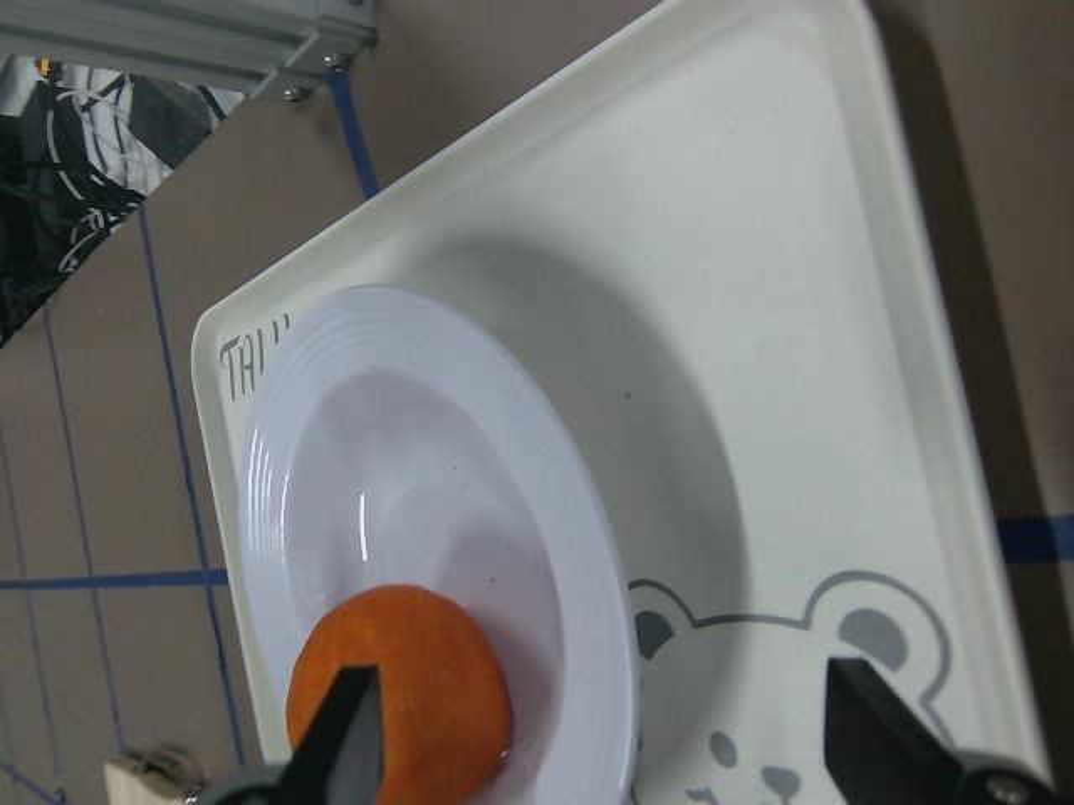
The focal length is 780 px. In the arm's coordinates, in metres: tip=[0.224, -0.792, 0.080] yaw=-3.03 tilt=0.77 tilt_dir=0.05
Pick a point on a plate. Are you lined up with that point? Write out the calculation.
Plate: at (411, 460)
Going straight down, the gripper lands at: (770, 597)
Offset right in the picture ≈ -0.156 m
Offset up in the picture ≈ 0.026 m
Picture right, in the arm's axes = (cos(yaw), sin(yaw)) = (cos(-3.03), sin(-3.03)) = (-0.994, -0.111)
Picture up, in the arm's axes = (-sin(yaw), cos(yaw)) = (0.111, -0.994)
Move = offset right × picture right + offset up × picture up = -0.156 × (-0.994, -0.111) + 0.026 × (0.111, -0.994) = (0.158, -0.009) m
New position = tip + move = (0.224, -0.792) + (0.158, -0.009) = (0.382, -0.801) m
Distance to move = √(0.158² + (-0.009)²) = 0.158 m
Lined up (within 0.02 m)? 0.158 ≥ 0.02, so no
